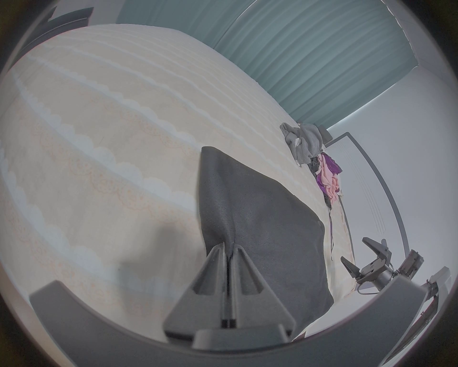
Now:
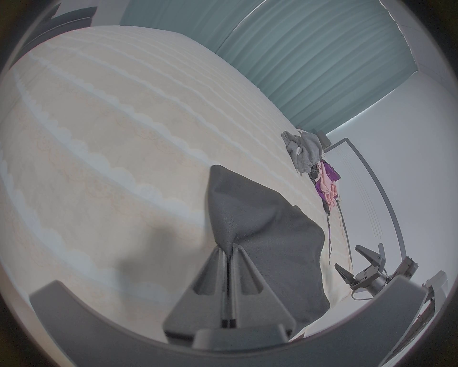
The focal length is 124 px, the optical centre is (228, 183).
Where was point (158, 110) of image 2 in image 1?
[147, 96]
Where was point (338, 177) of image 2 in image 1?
[340, 170]
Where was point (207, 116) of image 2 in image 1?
[199, 103]
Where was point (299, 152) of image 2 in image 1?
[298, 143]
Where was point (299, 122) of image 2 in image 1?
[299, 117]
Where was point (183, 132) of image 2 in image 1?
[171, 115]
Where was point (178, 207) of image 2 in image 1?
[158, 188]
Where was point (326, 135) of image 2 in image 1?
[327, 129]
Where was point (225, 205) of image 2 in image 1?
[211, 187]
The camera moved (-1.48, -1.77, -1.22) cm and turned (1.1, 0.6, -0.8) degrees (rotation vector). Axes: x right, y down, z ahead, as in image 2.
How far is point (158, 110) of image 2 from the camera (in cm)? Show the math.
Match in image 1: (147, 96)
Lens distortion: too large to triangulate
Depth: about 14.3 cm
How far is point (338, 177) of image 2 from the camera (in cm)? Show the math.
Match in image 1: (340, 170)
Lens distortion: too large to triangulate
Depth: about 53.0 cm
